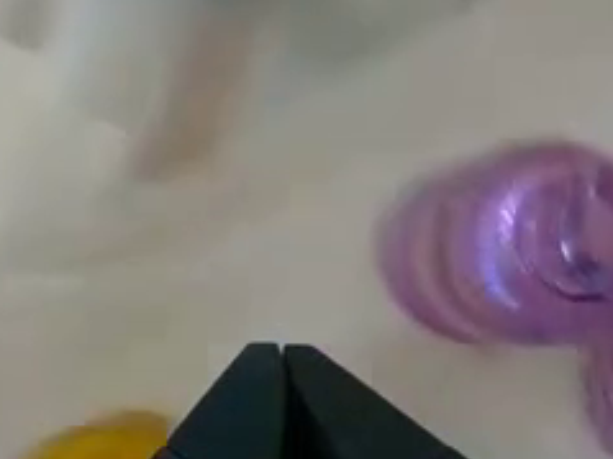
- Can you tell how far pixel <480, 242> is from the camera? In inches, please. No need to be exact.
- Roughly 13 inches.
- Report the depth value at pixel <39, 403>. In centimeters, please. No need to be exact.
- Maybe 31 centimeters.
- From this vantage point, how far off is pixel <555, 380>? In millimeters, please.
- Its depth is about 326 millimeters.
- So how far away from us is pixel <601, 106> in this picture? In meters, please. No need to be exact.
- That's 0.34 meters.
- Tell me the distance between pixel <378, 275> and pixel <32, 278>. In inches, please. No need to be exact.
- Estimated: 5 inches.
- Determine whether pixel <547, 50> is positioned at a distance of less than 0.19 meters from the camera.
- No.
